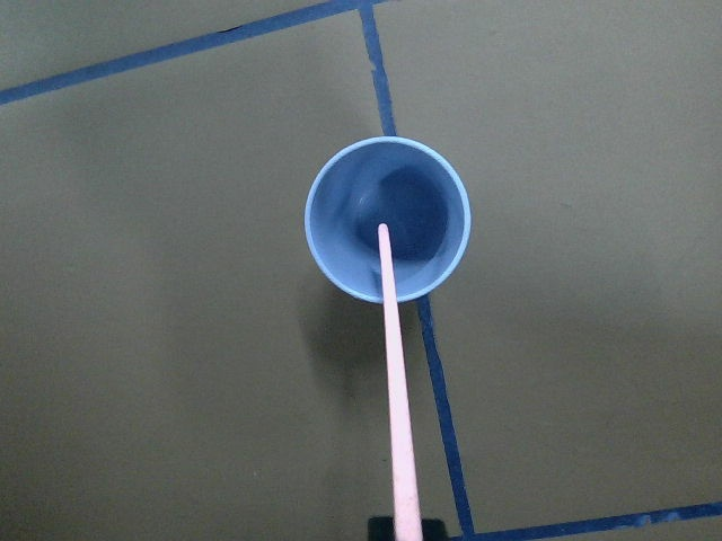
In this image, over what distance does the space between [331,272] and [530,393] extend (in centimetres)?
19.0

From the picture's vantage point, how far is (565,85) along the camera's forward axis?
13.54 inches

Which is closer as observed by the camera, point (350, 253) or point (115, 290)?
point (350, 253)

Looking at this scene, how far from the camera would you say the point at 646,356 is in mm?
359

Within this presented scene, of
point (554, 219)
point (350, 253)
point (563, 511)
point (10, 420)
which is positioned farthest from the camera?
point (10, 420)

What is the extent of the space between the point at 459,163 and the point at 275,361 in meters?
0.195

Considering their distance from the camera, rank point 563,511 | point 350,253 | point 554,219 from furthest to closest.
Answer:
point 563,511, point 554,219, point 350,253

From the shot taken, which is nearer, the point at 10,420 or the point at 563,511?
the point at 563,511

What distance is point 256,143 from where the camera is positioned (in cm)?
37.1

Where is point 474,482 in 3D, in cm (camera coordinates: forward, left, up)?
(38.3, -8.2, -15.7)

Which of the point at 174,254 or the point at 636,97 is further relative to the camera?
the point at 174,254

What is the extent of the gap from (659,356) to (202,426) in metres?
0.335

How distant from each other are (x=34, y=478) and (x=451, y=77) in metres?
0.450

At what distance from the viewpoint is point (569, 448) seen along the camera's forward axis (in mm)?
372

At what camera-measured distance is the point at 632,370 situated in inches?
14.21

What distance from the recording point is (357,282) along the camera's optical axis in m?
0.284

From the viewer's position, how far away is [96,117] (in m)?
0.382

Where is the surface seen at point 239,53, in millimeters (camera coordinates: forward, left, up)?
(365, 86, 151)

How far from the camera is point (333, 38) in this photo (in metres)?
0.357

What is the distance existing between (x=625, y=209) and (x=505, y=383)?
5.69 inches

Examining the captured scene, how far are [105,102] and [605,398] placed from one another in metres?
0.416

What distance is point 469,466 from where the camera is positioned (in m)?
0.382

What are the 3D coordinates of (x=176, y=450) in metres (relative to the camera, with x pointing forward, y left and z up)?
(0.406, 0.145, -0.141)
